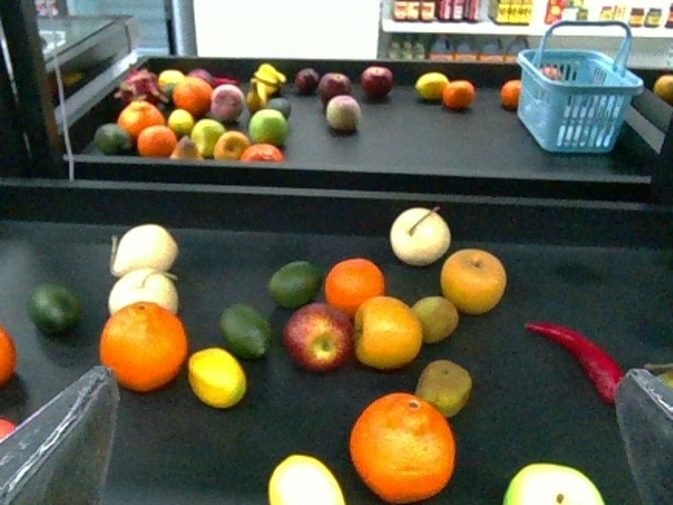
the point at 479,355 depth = 77 cm.
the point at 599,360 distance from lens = 73 cm.
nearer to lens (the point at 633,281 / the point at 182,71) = The point at 633,281.
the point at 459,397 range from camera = 67 cm.
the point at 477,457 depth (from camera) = 63 cm.
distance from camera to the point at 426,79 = 172 cm.
